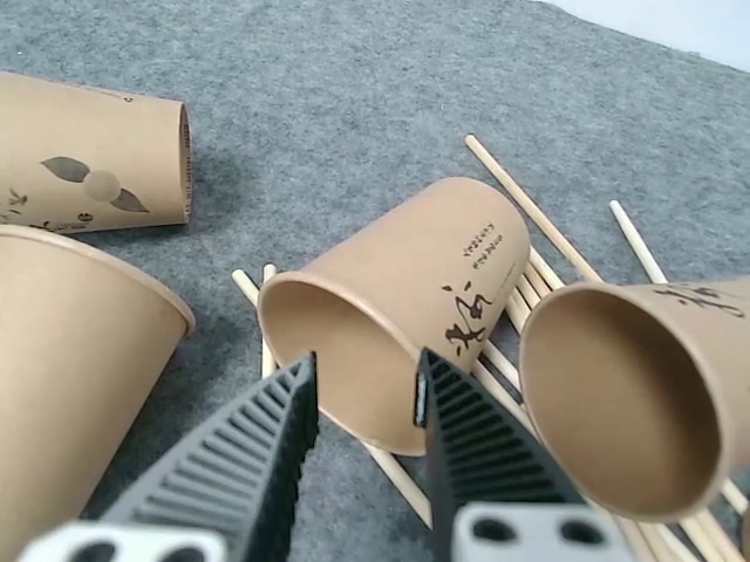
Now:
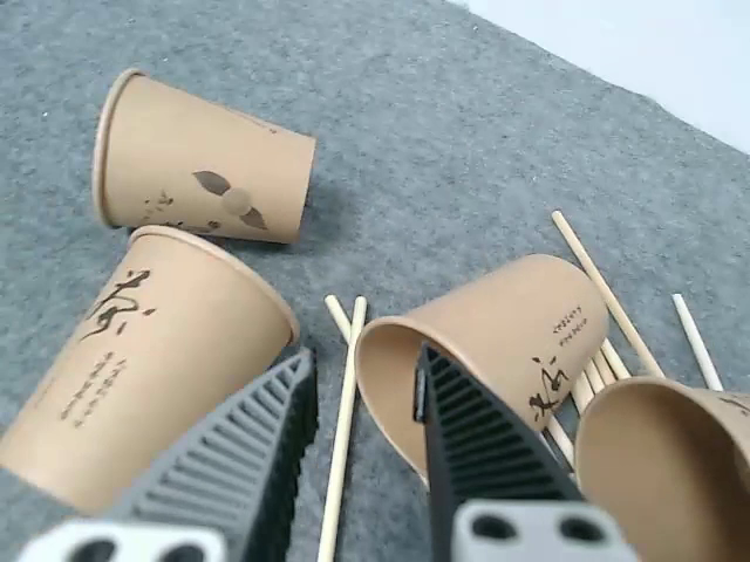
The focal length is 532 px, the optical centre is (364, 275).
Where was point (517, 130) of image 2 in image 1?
[418, 60]
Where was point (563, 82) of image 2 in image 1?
[458, 2]
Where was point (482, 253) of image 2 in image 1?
[397, 194]
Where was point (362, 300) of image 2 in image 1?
[271, 268]
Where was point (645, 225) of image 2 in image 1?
[563, 133]
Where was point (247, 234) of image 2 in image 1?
[130, 221]
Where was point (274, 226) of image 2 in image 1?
[155, 206]
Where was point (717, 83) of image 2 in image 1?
out of view
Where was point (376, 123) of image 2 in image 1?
[266, 79]
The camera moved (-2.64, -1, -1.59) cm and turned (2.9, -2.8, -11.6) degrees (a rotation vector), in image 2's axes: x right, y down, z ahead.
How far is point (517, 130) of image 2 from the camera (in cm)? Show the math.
In image 1: (418, 60)
Lens distortion: small
Without the rotation = (418, 60) rotated by (-2.9, 2.8, 11.6) degrees = (482, 107)
Disparity in x = 482 - 517 = -35 px
Pixels from centre = 482 - 364 = 118 px
Depth = (focal length · move right - pixels from centre · move ahead) / disparity = (532 · (-2.64) - 118 · (-1.59)) / (-35) = (-1404.48 - (-187.62)) / (-35) = -1216.86 / (-35) = 34.8 cm
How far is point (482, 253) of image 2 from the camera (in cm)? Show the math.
In image 1: (397, 194)
Lens distortion: small
Without the rotation = (397, 194) rotated by (-2.9, 2.8, 11.6) degrees = (436, 232)
Disparity in x = 436 - 482 = -46 px
Pixels from centre = 436 - 364 = 72 px
Depth = (focal length · move right - pixels from centre · move ahead) / disparity = (532 · (-2.64) - 72 · (-1.59)) / (-46) = (-1404.48 - (-114.48)) / (-46) = -1290 / (-46) = 28.0 cm
